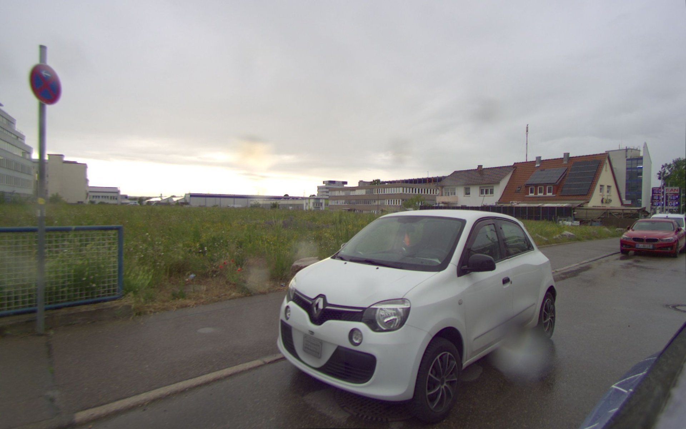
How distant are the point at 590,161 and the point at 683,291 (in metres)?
45.2

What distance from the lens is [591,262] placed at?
37.4 ft

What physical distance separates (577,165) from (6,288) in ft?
176

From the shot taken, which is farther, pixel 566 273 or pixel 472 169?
pixel 472 169

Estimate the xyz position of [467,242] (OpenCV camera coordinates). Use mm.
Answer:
(1159, 275, 3173)

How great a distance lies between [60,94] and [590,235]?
1034 inches

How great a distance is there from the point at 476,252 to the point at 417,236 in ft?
2.67

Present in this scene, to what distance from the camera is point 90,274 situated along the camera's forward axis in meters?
4.89

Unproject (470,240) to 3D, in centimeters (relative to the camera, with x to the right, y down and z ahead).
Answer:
(122, 27, 326)

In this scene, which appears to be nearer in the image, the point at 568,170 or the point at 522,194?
the point at 568,170

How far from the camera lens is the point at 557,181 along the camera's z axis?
45.0 meters

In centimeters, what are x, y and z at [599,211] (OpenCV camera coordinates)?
(2778, 8, 3772)

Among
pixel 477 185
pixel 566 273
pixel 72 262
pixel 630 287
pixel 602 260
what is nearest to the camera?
pixel 72 262

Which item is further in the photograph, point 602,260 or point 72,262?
point 602,260

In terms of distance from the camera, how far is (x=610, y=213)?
3694 centimetres

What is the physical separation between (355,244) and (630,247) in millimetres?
16158

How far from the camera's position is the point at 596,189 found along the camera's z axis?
41.7 metres

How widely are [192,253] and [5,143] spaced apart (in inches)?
3595

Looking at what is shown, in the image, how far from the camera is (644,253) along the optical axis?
14.7 meters

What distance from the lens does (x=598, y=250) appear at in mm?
14518

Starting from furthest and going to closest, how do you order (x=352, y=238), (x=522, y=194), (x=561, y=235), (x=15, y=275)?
(x=522, y=194) > (x=561, y=235) > (x=15, y=275) > (x=352, y=238)

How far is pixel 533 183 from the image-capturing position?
1880 inches

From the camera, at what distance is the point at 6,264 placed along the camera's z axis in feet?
14.1
